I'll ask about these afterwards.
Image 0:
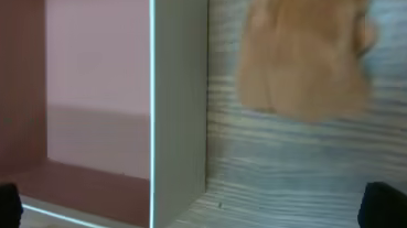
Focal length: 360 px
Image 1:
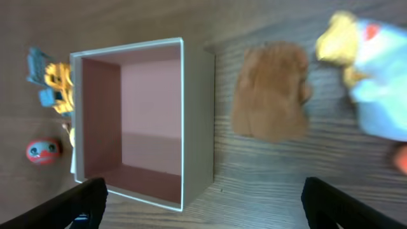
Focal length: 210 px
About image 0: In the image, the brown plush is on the right.
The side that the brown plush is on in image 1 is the right.
